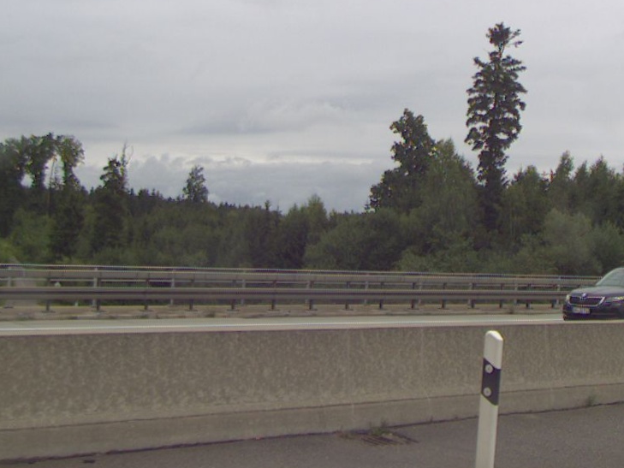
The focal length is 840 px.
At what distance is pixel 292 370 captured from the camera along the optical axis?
7.43 meters

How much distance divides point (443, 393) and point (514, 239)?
6420 centimetres

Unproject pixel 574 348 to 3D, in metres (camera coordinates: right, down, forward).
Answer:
(2.92, 1.23, 9.31)

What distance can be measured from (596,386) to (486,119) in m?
73.2

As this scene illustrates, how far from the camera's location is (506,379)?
8739 mm

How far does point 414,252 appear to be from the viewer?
69.0 meters

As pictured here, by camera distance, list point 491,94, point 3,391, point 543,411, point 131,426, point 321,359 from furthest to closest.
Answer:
point 491,94
point 543,411
point 321,359
point 131,426
point 3,391

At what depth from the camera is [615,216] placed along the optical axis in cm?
7775

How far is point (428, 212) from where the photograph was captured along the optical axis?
74215mm

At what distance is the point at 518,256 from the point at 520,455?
6084 centimetres

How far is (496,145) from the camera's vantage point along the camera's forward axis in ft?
263

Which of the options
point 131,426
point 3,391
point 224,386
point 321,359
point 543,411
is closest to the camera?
point 3,391

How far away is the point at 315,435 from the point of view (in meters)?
7.36

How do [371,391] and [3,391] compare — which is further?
[371,391]

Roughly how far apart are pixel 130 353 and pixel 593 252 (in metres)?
65.6

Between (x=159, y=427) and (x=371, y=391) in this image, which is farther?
(x=371, y=391)

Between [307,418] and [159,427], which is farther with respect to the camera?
[307,418]

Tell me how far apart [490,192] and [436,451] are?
2921 inches

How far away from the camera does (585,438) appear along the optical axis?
24.1 ft

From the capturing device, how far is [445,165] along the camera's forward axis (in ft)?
240

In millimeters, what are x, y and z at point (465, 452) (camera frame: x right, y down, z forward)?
(1080, 1474, 5874)

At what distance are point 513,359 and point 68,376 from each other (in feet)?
15.2

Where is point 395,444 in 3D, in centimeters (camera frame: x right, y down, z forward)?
(70, 170, 704)
